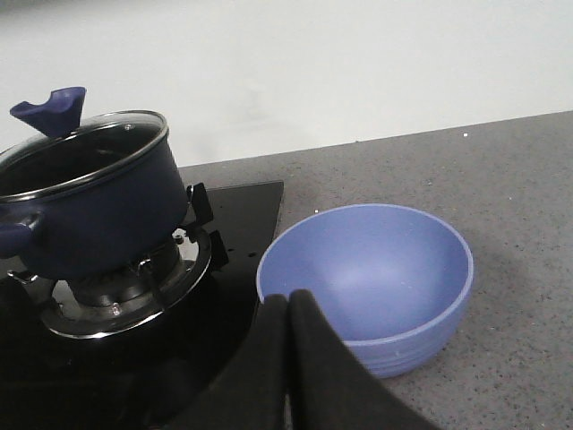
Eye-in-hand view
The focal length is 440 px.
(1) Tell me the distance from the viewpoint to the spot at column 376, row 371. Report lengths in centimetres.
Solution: 26.7cm
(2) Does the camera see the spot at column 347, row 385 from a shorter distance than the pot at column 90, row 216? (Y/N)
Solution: Y
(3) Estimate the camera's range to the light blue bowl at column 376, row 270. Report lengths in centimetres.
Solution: 38.2cm
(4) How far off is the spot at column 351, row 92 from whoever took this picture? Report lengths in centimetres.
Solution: 63.7cm
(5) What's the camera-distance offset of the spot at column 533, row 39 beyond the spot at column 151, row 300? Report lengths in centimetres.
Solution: 18.3cm
